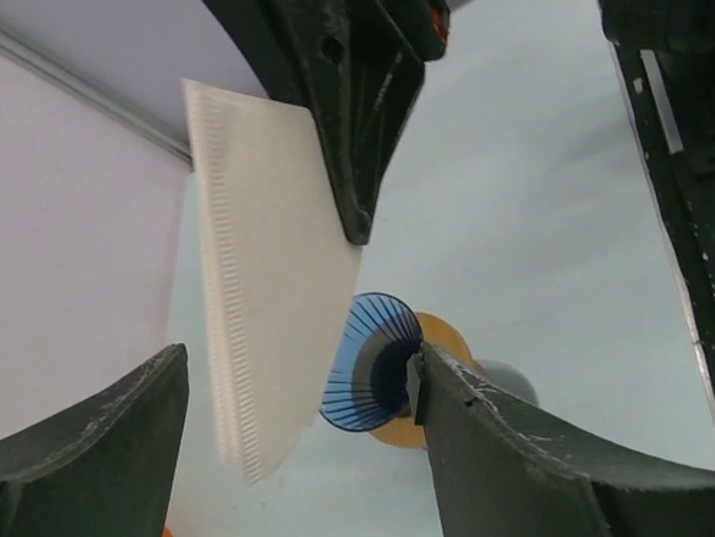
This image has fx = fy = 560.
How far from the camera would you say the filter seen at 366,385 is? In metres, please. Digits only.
0.424
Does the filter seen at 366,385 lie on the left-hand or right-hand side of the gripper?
right
